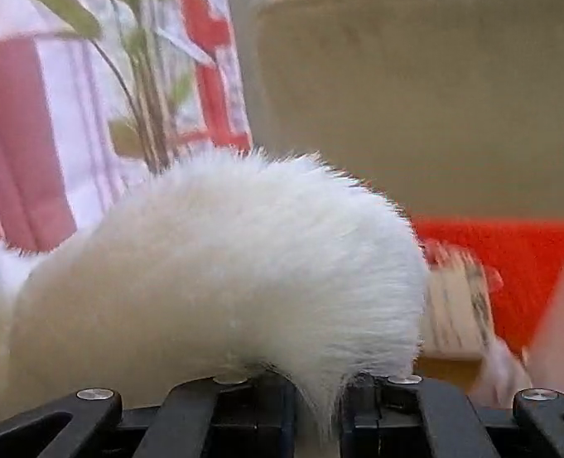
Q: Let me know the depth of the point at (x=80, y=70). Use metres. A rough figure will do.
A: 0.74 metres
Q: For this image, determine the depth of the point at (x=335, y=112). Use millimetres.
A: 507 millimetres
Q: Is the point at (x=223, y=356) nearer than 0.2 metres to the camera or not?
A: Yes
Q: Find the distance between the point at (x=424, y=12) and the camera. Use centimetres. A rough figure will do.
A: 40 centimetres
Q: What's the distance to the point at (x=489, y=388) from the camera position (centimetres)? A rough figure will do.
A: 33 centimetres
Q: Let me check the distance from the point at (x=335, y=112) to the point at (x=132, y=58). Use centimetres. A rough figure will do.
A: 41 centimetres
